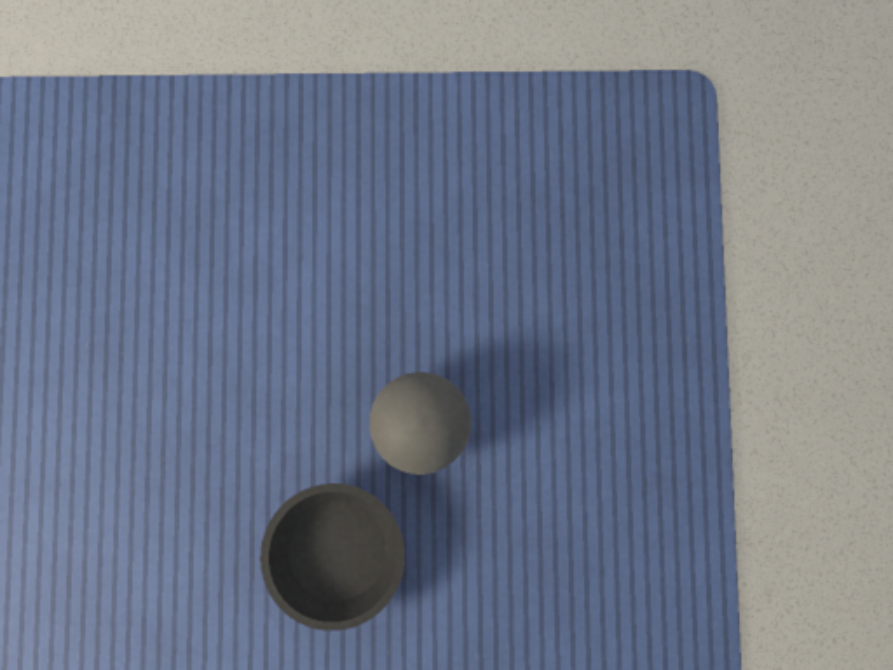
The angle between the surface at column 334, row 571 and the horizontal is 0°.
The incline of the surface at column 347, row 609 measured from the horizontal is 68°.
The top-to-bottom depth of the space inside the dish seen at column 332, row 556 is 1.9 centimetres.
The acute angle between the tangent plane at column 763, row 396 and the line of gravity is 90°.
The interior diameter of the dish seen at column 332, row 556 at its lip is 7.0 centimetres.
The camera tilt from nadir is 6°.
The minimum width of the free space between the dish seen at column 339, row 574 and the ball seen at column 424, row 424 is 2.0 centimetres.
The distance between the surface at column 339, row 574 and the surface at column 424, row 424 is 11.0 centimetres.
